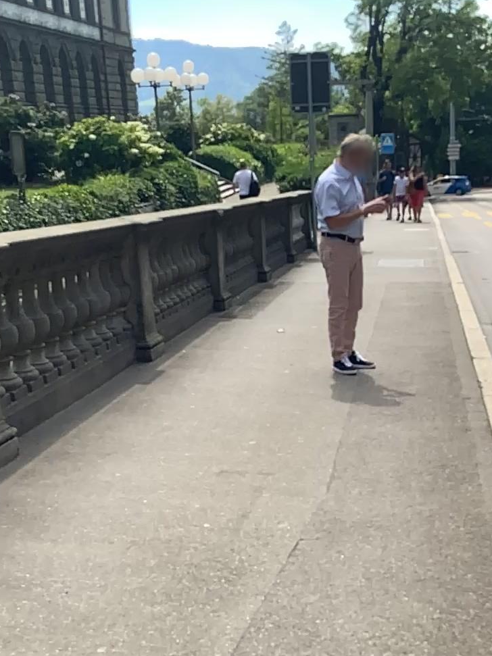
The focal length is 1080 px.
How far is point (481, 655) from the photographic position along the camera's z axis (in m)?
3.11

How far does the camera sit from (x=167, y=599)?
3574mm

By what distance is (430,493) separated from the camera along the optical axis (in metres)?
4.79

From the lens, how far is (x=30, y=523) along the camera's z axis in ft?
14.2

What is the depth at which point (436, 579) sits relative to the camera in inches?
147

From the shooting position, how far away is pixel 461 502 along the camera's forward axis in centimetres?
465

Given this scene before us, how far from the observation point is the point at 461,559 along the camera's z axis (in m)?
3.95
